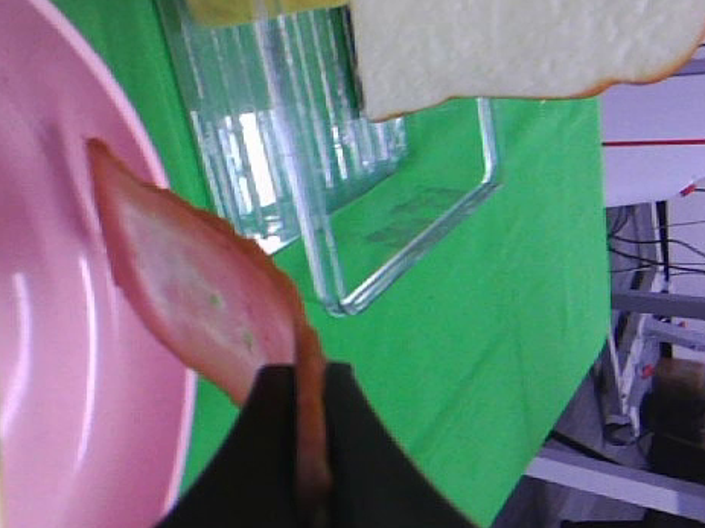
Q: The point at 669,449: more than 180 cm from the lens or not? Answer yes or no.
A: Yes.
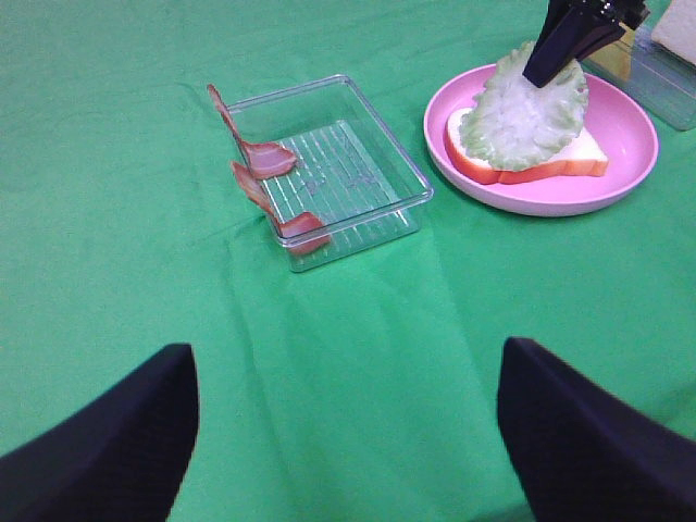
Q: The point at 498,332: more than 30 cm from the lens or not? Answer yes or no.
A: Yes.
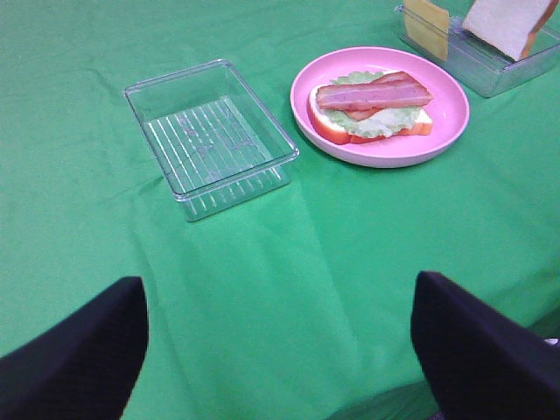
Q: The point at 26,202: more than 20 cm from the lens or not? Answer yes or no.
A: Yes.
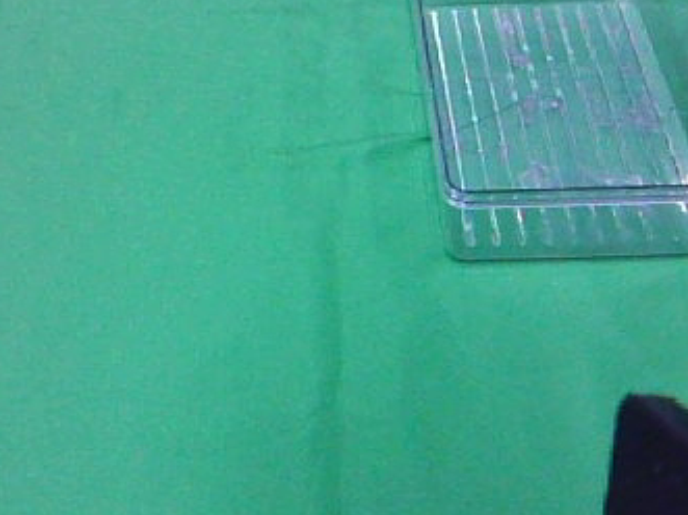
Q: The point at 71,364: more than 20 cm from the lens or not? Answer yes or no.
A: Yes.
